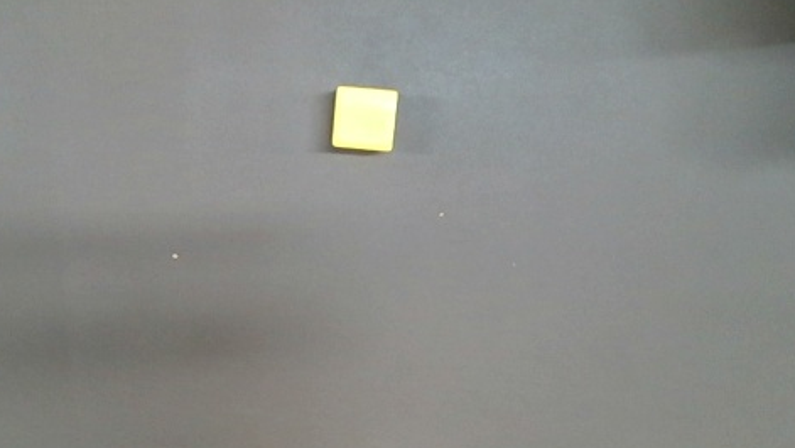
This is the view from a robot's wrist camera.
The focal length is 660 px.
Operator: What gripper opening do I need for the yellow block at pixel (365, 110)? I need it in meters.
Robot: Approximately 0.048 m.
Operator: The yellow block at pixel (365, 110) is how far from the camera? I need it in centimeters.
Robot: Approximately 53.5 cm.
